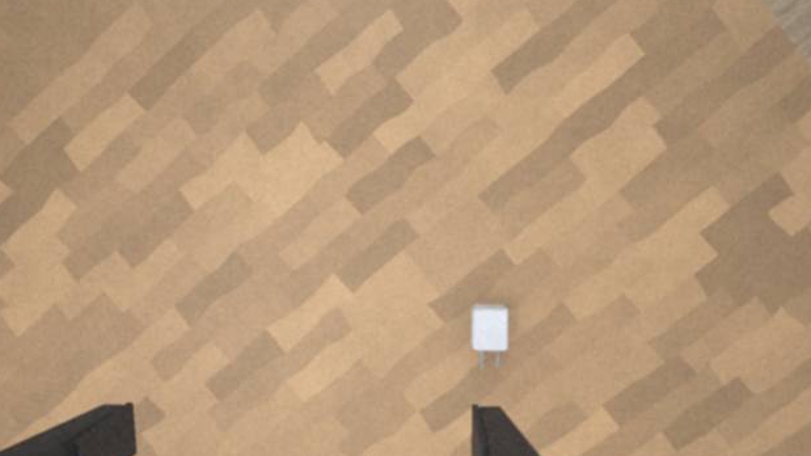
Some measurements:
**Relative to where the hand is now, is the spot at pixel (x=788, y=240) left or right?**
Right

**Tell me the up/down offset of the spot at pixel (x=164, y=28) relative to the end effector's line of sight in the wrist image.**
Up: 17.8 cm

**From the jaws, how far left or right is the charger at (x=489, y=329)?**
Right: 7.6 cm

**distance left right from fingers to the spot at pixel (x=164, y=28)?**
Left: 18.8 cm

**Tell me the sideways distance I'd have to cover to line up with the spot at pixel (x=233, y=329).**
Left: 13.9 cm

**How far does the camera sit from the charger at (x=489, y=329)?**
38.9 cm

